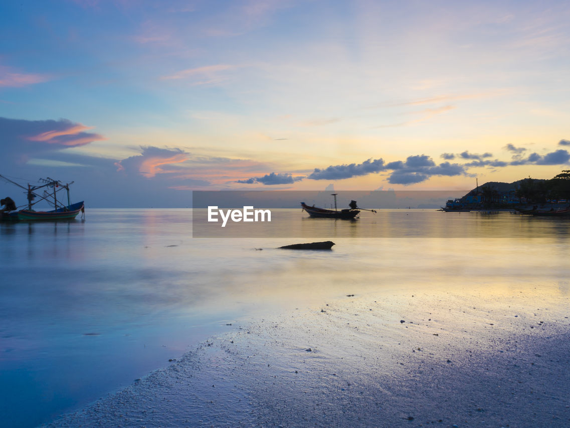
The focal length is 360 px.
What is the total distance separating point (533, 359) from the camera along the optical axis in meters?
4.89

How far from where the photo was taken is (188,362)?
5.32m

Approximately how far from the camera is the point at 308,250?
75.7 feet

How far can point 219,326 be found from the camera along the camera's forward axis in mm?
7582

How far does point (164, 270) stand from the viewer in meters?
16.9

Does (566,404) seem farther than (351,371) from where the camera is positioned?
No

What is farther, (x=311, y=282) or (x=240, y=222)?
(x=240, y=222)

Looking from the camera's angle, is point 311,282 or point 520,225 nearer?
point 311,282

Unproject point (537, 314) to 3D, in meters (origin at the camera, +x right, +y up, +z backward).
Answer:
(5.21, -2.09, -7.28)

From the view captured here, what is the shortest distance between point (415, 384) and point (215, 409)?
2366 mm

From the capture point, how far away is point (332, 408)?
3.80m

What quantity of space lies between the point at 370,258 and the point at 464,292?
9975 mm

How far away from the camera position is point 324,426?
3488 mm

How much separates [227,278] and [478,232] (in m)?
37.8

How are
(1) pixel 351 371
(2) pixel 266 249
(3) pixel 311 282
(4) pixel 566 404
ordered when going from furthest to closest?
(2) pixel 266 249 → (3) pixel 311 282 → (1) pixel 351 371 → (4) pixel 566 404

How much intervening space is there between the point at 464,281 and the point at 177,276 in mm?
11268

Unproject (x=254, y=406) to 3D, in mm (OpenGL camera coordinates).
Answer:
(-329, -2098, -3868)

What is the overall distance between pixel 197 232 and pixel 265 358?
42144 mm

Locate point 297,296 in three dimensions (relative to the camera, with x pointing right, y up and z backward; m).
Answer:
(0.35, -2.47, -10.61)

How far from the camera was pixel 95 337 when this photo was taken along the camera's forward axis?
7.15m

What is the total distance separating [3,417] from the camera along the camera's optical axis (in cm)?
414

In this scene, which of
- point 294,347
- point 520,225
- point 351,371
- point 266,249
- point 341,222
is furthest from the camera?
point 341,222

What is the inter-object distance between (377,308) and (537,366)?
12.6 feet
